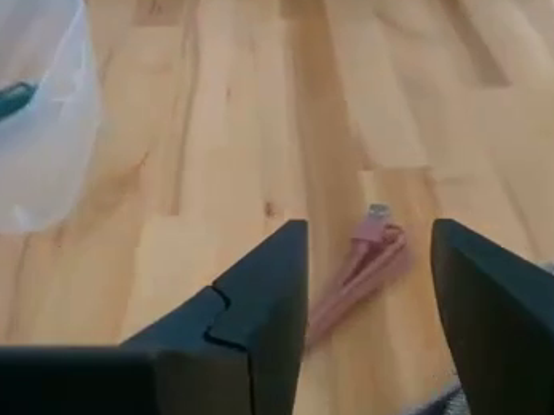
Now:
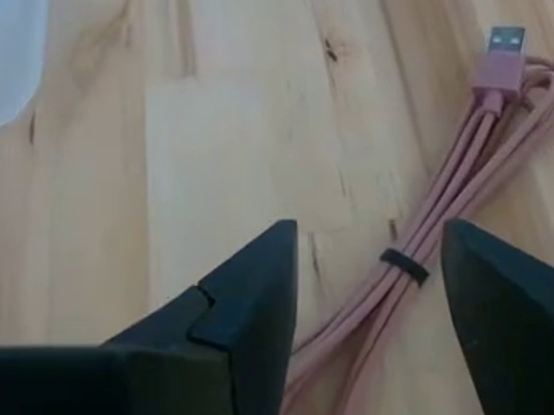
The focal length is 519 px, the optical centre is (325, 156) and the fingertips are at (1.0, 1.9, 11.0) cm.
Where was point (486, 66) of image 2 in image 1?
[361, 225]
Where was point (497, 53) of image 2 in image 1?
[370, 219]
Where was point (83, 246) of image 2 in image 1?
[79, 316]
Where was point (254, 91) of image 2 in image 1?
[215, 229]
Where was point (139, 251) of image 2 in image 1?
[118, 322]
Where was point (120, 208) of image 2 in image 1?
[111, 293]
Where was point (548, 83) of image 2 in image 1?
[396, 240]
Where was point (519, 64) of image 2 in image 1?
[381, 226]
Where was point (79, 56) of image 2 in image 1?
[101, 193]
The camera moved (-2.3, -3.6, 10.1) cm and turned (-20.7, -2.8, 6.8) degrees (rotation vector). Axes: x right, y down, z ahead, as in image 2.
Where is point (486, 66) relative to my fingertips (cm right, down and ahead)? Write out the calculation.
Same point in image 1: (361, 225)
Lens distortion: small
Without the rotation = (361, 225) rotated by (20.7, 2.8, -6.8) degrees = (384, 29)
Parallax in x = 384 − 486 = -102 px
Pixels from centre = 384 − 325 = 59 px
Depth = (focal length × move right − pixels from centre × move ahead) / parallax = (519 × (-2.3) − 59 × 10.1) / (-102) = (-1193.7 − 595.9) / (-102) = -1789.6 / (-102) = 17.5 cm
Right of the camera = (x − centre x) × depth / focal length = (486 − 325) × 17.5 / 519 = 5.4 cm
Down from the camera = (y − centre y) × depth / focal length = (66 − 156) × 17.5 / 519 = -3.0 cm
From the fingertips = (right, down, depth) − fingertips = (5.4, -3.0, 17.5) − (1.0, 1.9, 11.0) = (4.4, -4.9, 6.5) cm
Between the fingers? no
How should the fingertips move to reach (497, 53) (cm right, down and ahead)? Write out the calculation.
Same point in image 1: (370, 219)
Lens distortion: small
Without the rotation = (370, 219) rotated by (20.7, 2.8, -6.8) degrees = (393, 21)
Parallax in x = 393 − 497 = -104 px
Pixels from centre = 393 − 325 = 68 px
Depth = (focal length × move right − pixels from centre × move ahead) / parallax = (519 × (-2.3) − 68 × 10.1) / (-104) = (-1193.7 − 686.8) / (-104) = -1880.5 / (-104) = 18.1 cm
Right of the camera = (x − centre x) × depth / focal length = (497 − 325) × 18.1 / 519 = 6.0 cm
Down from the camera = (y − centre y) × depth / focal length = (53 − 156) × 18.1 / 519 = -3.6 cm
From the fingertips = (right, down, depth) − fingertips = (6.0, -3.6, 18.1) − (1.0, 1.9, 11.0) = (5.0, -5.5, 7.1) cm
Between the fingers? no
